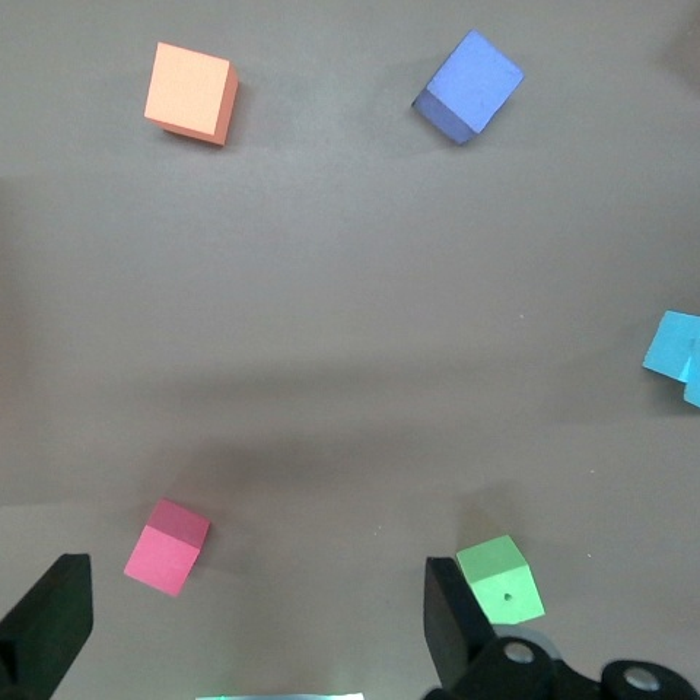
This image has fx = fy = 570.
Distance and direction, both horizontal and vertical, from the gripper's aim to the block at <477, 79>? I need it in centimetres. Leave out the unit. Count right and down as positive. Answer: +15.8, -26.2
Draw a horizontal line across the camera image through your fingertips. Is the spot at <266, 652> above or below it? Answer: Below
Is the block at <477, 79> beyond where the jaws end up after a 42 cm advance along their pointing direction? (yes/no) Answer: No
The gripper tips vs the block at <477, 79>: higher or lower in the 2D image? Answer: Lower
